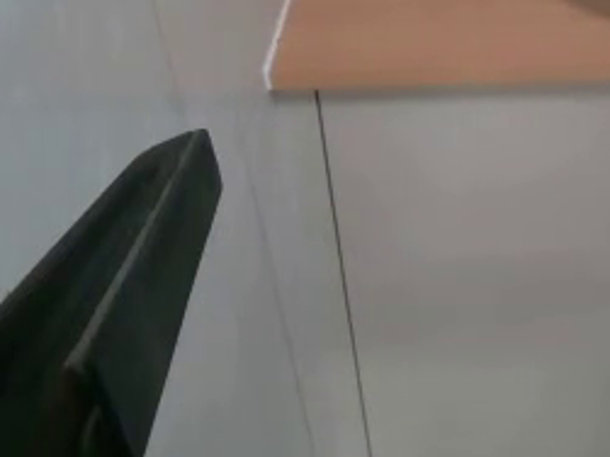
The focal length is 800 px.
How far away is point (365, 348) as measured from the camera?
0.832m

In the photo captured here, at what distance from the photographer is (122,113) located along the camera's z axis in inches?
14.22

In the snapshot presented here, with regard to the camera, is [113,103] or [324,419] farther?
[324,419]

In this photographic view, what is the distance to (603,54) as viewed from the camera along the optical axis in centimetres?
57.4

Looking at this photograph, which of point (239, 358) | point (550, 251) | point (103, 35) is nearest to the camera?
point (103, 35)

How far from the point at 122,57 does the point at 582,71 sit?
1.165ft

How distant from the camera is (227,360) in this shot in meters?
0.520

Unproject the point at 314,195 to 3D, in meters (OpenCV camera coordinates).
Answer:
(0.011, -0.029, 0.694)

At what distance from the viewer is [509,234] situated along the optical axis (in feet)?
2.346

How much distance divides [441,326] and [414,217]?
0.157m

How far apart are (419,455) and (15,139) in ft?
2.593

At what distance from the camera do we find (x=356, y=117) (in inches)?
24.87

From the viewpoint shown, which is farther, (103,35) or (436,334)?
(436,334)

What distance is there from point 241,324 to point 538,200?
0.958ft

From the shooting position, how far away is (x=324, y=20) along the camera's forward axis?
2.145 feet

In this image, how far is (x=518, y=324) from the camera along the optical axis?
799 millimetres

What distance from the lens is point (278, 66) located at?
60.1 centimetres

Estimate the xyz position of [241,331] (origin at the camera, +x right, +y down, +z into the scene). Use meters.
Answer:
(-0.039, 0.069, 0.557)

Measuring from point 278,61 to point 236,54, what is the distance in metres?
0.073

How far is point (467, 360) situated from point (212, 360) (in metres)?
0.422

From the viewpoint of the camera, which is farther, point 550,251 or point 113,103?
point 550,251

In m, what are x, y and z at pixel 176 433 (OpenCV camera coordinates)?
(-0.064, 0.106, 0.437)

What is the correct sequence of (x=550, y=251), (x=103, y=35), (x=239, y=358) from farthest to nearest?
(x=550, y=251)
(x=239, y=358)
(x=103, y=35)
